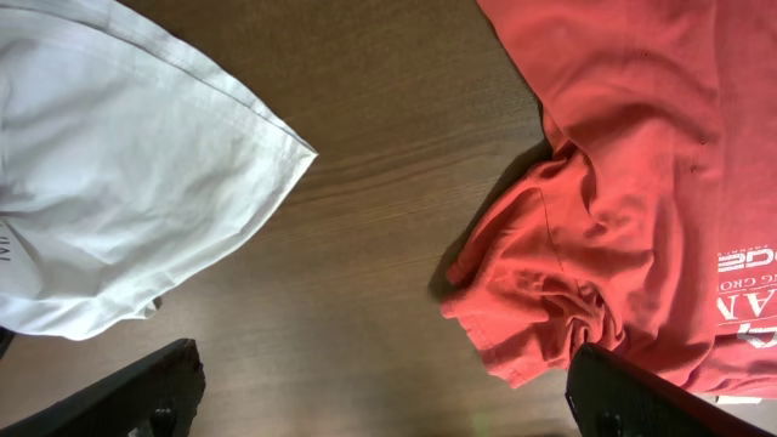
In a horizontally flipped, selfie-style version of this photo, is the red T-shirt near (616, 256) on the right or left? left
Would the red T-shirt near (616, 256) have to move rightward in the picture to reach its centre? no
